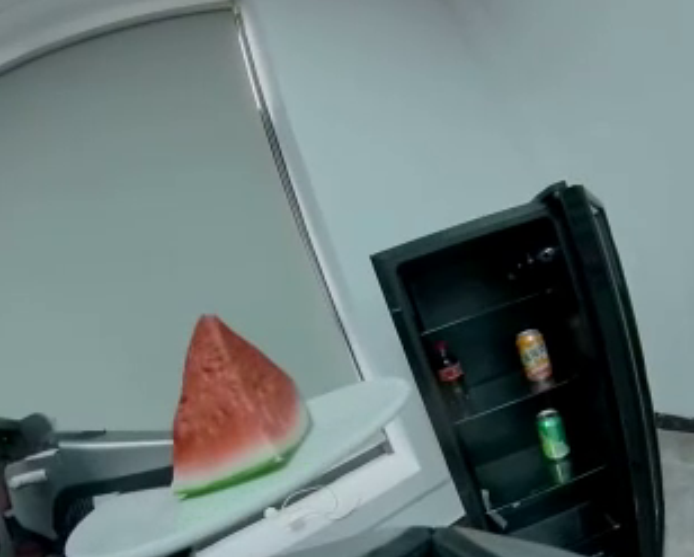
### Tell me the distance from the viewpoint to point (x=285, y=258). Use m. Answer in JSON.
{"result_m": 1.302}

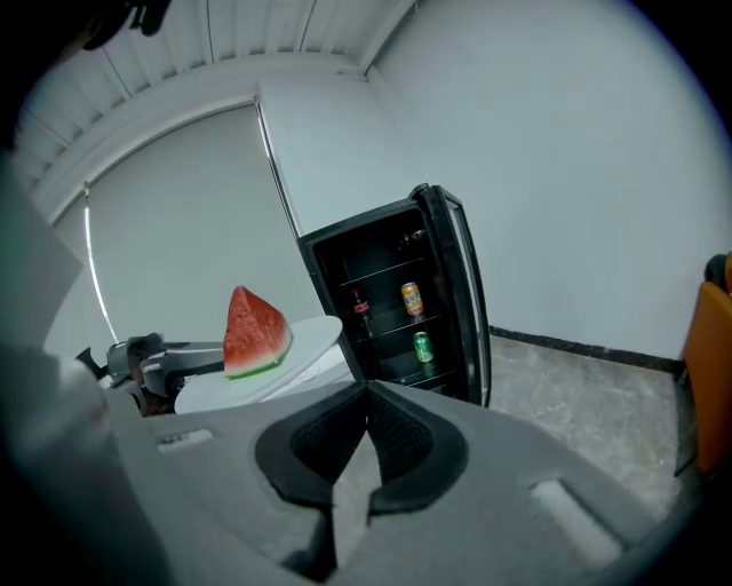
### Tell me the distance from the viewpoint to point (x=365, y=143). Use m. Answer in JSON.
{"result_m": 1.006}

